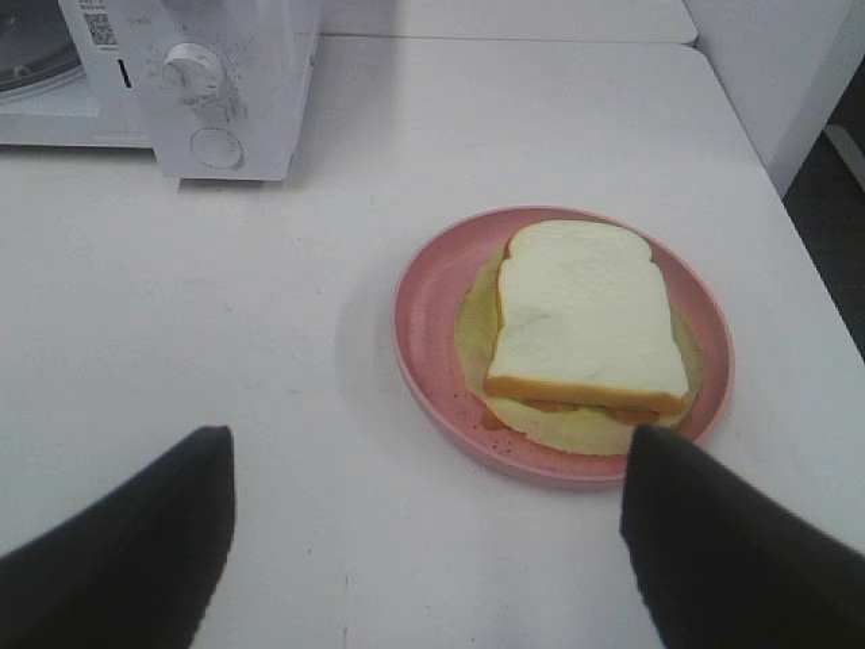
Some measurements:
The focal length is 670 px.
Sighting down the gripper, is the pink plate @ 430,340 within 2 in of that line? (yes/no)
no
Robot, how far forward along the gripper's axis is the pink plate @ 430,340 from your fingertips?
About 11.6 in along the axis.
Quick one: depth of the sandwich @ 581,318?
15.5 in.
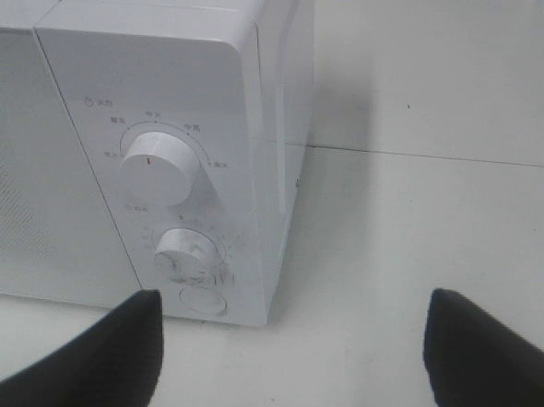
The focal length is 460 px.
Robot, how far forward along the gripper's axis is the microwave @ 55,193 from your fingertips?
About 6.7 in along the axis.
